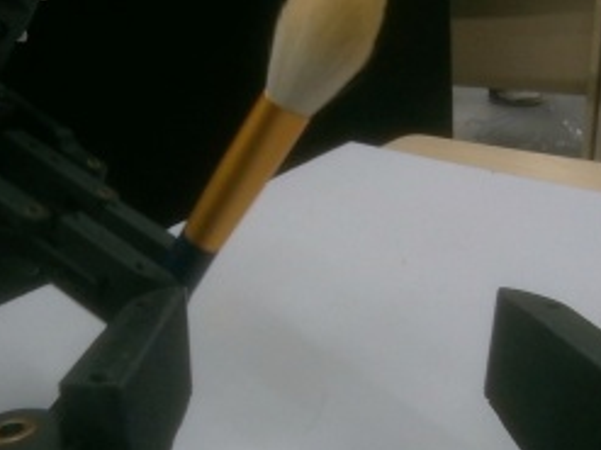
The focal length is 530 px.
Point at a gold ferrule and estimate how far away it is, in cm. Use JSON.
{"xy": [271, 127], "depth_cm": 12.7}
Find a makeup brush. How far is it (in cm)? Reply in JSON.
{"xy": [329, 25], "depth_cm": 11.2}
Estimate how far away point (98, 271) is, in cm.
15.2
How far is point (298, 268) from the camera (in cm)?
41.8
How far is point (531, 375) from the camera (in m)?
0.09
